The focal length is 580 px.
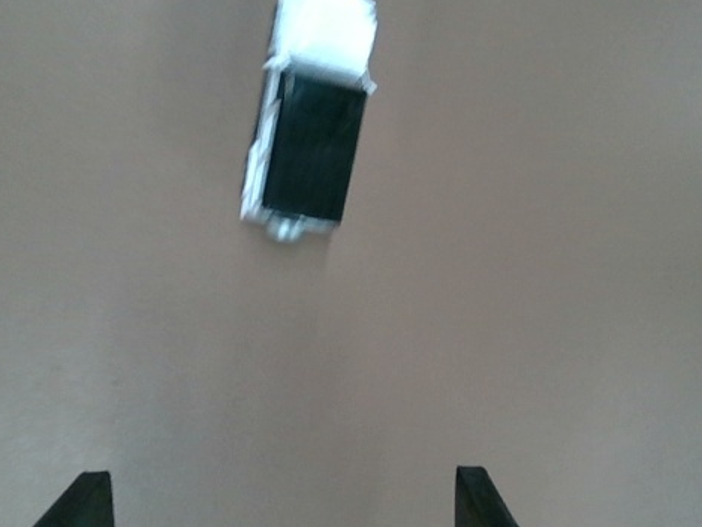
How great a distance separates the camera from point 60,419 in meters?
0.324

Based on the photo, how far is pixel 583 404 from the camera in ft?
1.408

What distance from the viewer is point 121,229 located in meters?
0.312

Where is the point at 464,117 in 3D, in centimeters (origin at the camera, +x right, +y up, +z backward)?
(6.9, 8.8, -35.5)

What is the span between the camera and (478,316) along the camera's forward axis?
1.272 feet

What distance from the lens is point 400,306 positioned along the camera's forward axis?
1.213 ft

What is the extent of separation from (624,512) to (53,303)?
1.460 feet

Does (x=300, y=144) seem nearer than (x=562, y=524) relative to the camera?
Yes

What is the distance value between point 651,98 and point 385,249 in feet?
0.677

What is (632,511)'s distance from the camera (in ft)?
1.530

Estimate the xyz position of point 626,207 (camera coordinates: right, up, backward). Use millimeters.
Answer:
(187, 38, -403)

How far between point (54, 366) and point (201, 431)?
0.093m

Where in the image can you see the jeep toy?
[312,123]

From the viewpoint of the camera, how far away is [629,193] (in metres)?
0.401

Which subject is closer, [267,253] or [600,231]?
[267,253]

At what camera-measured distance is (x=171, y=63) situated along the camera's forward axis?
11.85 inches

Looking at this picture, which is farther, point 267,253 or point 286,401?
point 286,401

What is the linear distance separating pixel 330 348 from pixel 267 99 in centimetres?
15.3
